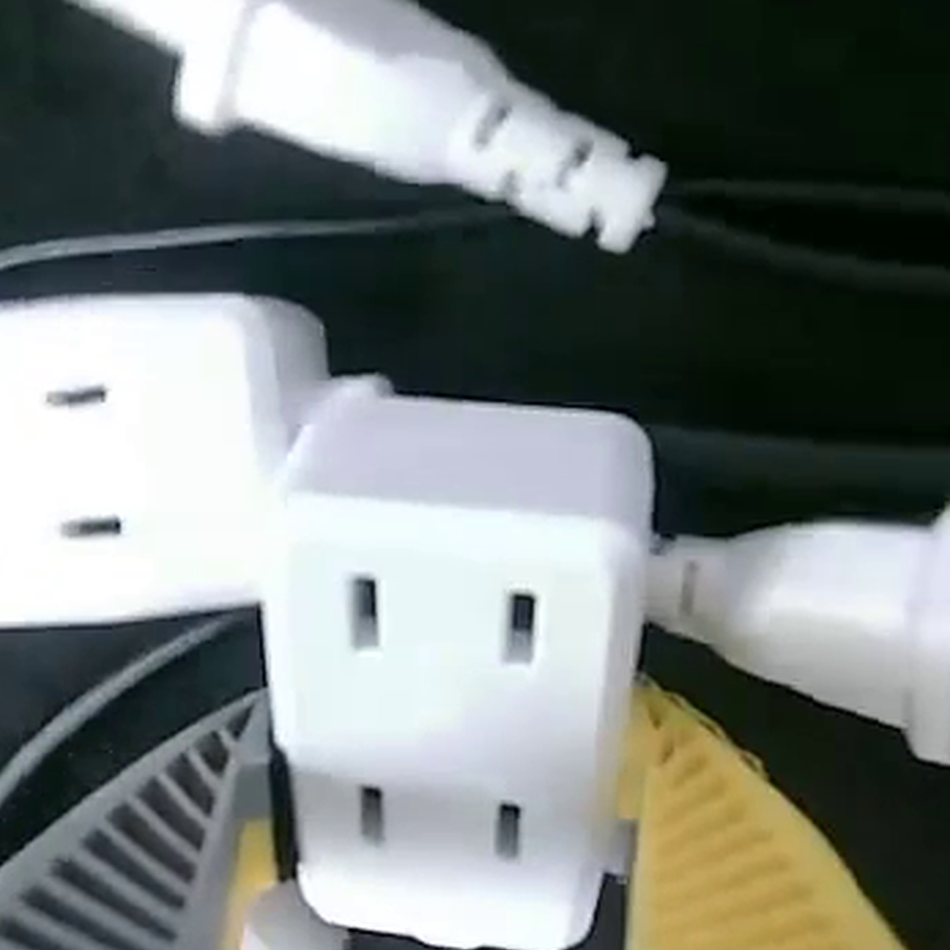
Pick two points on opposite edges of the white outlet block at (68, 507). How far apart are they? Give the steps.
Real size ≈ 3.0 cm
Edges: (59, 299), (73, 622)
Size in the image = √((73 - 59)² + (622 - 299)²) = 323 px
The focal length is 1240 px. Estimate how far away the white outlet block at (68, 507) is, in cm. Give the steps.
Depth = focal length × real size / size in the image = 1240 × 3.0 / 323 = 11.5 cm
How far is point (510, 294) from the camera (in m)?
0.12
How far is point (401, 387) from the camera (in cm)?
12.4
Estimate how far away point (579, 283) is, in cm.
11.8
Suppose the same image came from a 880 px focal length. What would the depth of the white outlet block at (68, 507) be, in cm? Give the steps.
Depth = focal length × real size / size in the image = 880 × 3.0 / 323 = 8.2 cm
